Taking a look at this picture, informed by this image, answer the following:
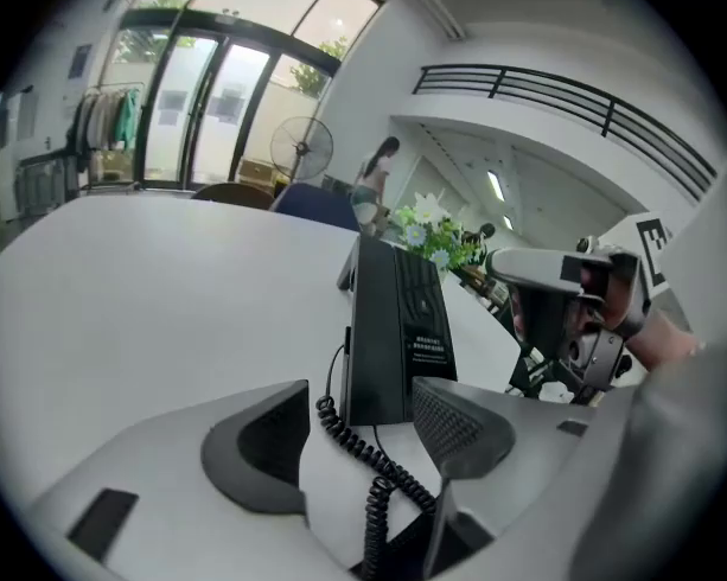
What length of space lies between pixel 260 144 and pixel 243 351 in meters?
3.448

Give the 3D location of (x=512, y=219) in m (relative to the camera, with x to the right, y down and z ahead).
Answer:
(3.753, -1.788, 3.588)

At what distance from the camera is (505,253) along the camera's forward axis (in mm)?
120

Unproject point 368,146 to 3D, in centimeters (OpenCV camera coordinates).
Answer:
(9.1, -266.1, 279.4)

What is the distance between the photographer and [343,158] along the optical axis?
2759mm

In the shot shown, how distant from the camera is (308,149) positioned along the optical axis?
1897 millimetres

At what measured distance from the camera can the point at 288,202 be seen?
0.547m

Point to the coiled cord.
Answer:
(362, 449)

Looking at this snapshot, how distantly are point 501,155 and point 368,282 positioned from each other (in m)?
3.608

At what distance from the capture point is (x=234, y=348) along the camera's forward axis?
0.133 metres

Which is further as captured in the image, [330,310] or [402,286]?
[330,310]

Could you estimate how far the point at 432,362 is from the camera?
0.154 meters

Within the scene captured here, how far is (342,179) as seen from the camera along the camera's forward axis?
300.5 centimetres

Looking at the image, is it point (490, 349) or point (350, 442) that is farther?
point (490, 349)

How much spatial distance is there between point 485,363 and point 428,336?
0.718 ft

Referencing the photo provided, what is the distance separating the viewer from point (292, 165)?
207.3cm

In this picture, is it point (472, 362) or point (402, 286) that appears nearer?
point (402, 286)

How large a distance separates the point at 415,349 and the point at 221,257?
27.1cm
